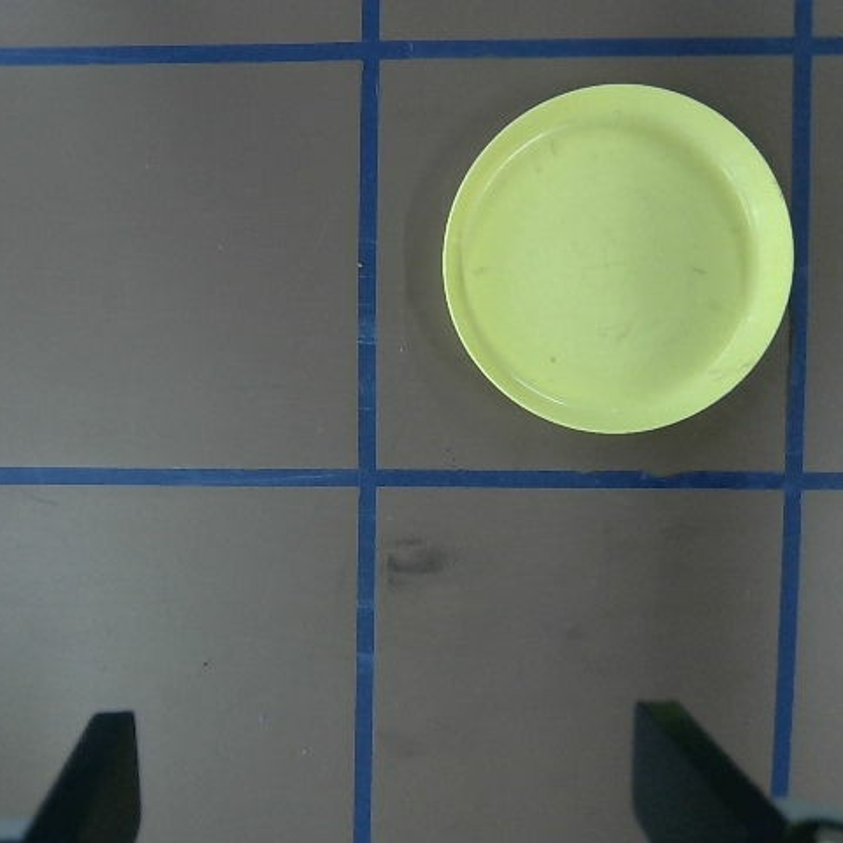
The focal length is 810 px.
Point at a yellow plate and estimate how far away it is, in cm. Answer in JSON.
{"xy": [620, 246], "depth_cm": 44.8}
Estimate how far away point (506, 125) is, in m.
0.450
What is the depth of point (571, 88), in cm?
44.7
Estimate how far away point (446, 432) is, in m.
0.461
